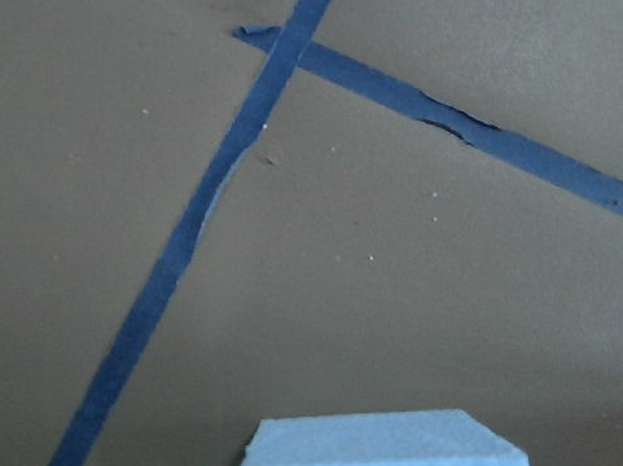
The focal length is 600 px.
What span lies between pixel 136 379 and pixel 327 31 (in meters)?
0.126

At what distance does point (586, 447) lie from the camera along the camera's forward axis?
179 millimetres

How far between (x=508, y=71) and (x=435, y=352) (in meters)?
0.092

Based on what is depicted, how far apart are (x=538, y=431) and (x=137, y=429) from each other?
0.393 ft

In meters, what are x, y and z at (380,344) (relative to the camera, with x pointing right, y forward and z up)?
(0.021, 0.183, -0.034)

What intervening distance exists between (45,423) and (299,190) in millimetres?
106

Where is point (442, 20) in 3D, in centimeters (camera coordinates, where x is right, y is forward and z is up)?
(4.2, 19.6, 6.9)

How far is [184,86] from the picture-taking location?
7.64 inches

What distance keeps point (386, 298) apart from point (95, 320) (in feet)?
0.298

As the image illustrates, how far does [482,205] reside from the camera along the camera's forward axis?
188mm

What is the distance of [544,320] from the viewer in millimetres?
183

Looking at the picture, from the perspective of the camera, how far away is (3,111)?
194mm

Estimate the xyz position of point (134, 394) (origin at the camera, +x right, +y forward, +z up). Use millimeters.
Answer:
(-54, 183, -50)

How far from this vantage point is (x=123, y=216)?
18.9 cm

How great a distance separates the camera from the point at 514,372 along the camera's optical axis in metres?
0.182

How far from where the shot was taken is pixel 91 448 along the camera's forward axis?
0.593 ft

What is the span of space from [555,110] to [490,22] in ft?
0.116

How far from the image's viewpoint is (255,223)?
18.8 centimetres
